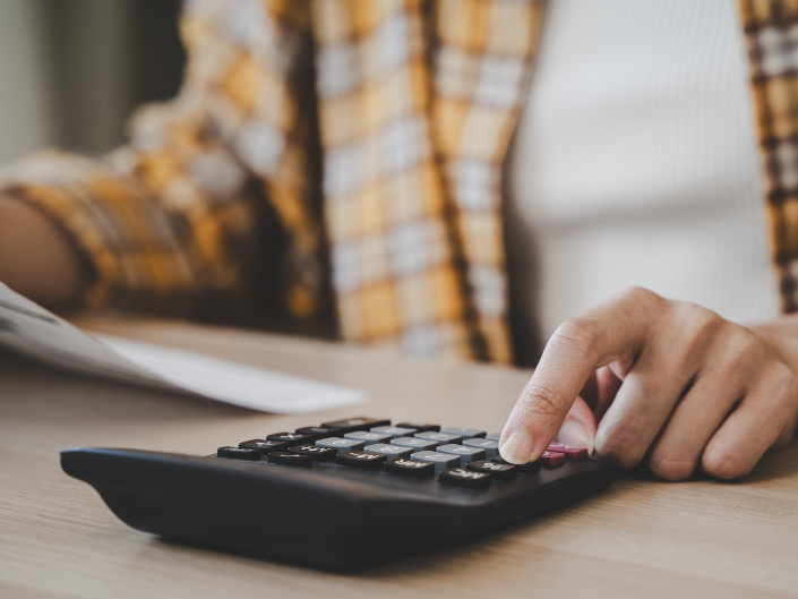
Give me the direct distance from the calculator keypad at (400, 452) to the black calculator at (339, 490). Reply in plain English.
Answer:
Looks like 64 mm.
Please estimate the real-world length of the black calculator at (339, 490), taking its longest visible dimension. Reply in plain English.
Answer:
Roughly 173 mm at its longest.
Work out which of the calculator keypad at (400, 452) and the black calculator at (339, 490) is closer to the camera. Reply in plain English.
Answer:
It's the black calculator.
